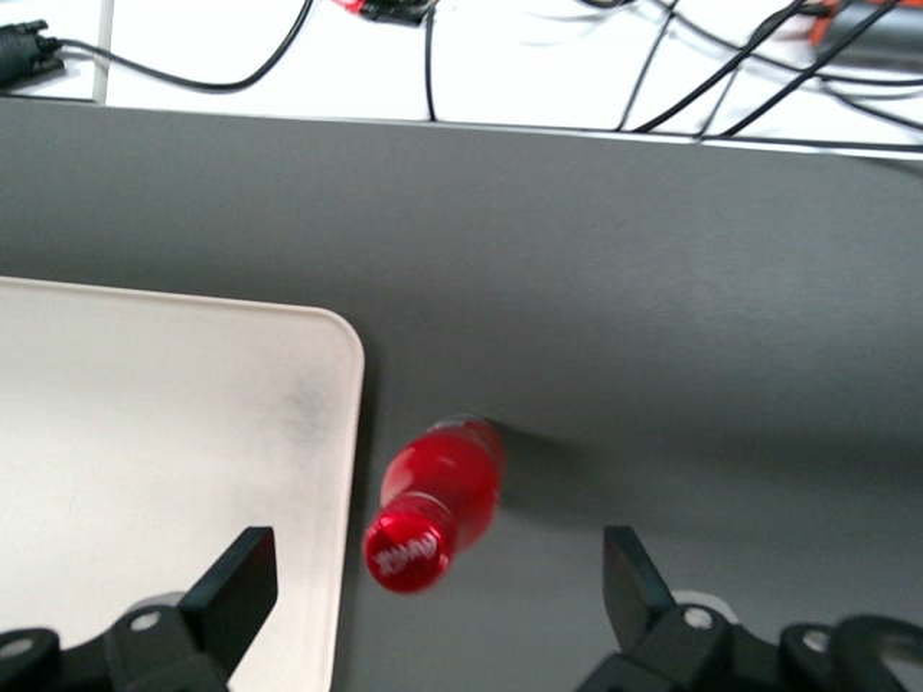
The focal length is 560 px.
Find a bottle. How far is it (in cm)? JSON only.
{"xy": [440, 486], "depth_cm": 20.5}
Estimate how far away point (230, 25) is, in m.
0.380
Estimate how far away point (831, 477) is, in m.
0.336
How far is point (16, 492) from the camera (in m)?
0.372
